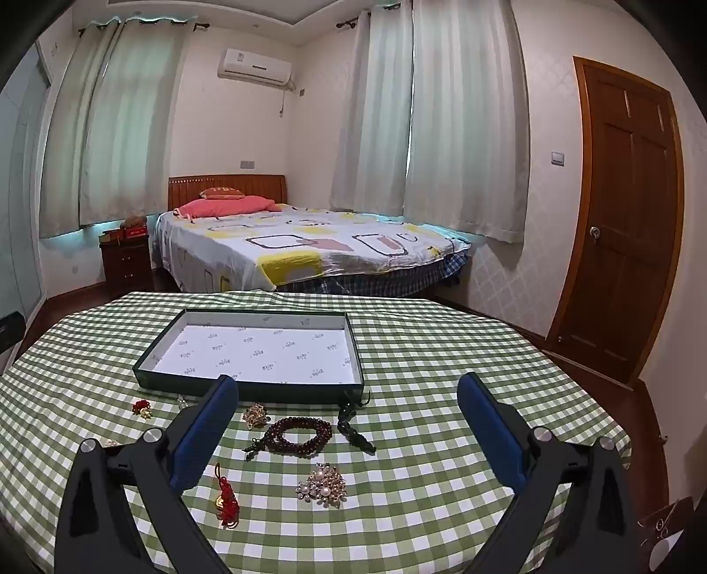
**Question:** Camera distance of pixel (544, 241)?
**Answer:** I'd say 1289 millimeters.

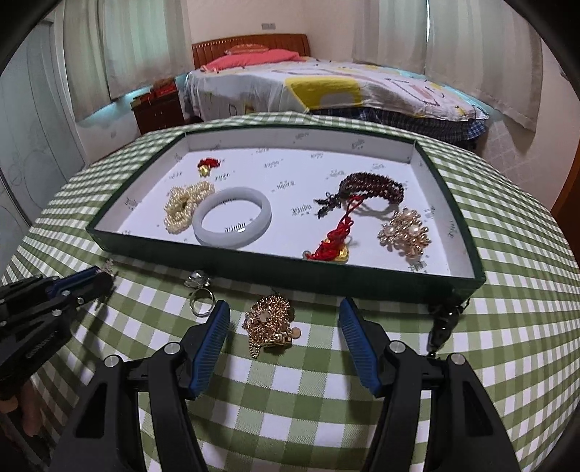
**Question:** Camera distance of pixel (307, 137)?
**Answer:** I'd say 258 millimeters.

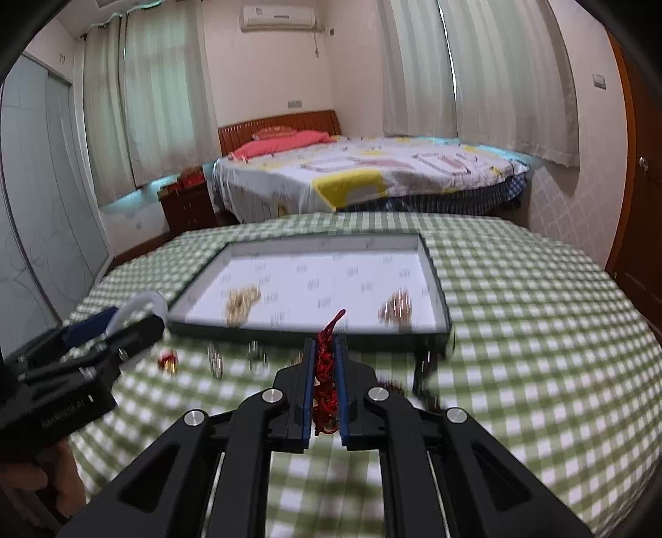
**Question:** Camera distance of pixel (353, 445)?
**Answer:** I'd say 65 millimeters.

